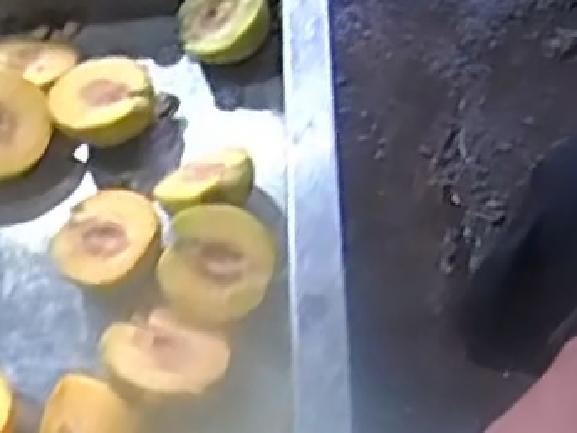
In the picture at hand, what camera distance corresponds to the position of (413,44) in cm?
115.3

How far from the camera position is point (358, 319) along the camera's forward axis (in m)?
0.976

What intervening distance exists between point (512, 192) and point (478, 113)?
0.323ft

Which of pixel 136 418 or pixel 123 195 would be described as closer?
pixel 136 418

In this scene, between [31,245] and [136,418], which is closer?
[136,418]

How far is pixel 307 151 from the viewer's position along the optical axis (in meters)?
0.528

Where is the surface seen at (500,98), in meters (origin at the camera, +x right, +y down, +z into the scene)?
(0.225, -0.125, 1.095)

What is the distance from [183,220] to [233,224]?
0.025m

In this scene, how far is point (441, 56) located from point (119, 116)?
0.614m

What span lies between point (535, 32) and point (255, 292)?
70.0cm

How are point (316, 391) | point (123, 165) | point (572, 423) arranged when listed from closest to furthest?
point (572, 423) → point (316, 391) → point (123, 165)

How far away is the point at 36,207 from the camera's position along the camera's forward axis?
60.7 centimetres

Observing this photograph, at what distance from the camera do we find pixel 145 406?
0.490m

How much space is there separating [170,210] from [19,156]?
0.344 ft

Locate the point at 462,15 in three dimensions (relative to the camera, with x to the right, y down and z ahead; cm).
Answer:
(19.7, -22.7, 117.1)

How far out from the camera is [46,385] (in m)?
0.552

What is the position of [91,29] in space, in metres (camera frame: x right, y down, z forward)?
(-0.126, -0.120, 0.677)

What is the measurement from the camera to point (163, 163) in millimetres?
626

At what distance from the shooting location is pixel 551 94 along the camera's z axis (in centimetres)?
109.0

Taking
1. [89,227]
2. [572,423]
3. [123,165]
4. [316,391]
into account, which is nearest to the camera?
[572,423]

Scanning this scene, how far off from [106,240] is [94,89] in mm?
103

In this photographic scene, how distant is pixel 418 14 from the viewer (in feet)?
3.870

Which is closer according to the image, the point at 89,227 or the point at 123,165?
the point at 89,227
